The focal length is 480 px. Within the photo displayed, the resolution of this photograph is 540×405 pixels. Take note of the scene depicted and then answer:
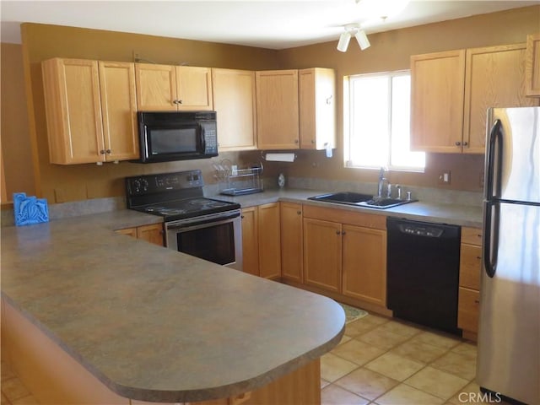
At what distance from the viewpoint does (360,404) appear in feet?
9.06

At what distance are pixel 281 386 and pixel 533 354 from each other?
5.22 ft

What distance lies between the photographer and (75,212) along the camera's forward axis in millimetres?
3893

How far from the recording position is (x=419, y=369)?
3.13 meters

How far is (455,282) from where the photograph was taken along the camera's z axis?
135 inches

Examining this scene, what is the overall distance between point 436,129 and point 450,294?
124 cm

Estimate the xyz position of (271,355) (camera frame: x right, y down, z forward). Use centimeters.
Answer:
(0, 47, 148)

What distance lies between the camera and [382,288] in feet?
12.8

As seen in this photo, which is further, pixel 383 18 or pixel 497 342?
pixel 383 18

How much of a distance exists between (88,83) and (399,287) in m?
2.82

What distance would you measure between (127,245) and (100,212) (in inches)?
50.9

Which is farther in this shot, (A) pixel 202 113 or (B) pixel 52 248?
(A) pixel 202 113

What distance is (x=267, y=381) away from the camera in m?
1.39

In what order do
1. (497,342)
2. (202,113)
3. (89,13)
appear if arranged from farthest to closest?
1. (202,113)
2. (89,13)
3. (497,342)

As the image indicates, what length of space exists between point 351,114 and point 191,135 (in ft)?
5.27

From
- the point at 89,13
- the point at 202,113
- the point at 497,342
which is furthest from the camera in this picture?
the point at 202,113

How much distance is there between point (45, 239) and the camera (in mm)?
3105

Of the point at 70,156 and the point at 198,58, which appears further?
the point at 198,58

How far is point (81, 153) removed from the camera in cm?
361

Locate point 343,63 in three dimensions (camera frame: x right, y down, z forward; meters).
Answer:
(0.70, -1.32, 4.62)

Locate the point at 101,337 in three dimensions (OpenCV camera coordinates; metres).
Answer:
(-0.57, 0.46, 1.64)

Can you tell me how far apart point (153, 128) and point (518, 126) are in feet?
8.60

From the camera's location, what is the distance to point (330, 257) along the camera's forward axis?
4262mm
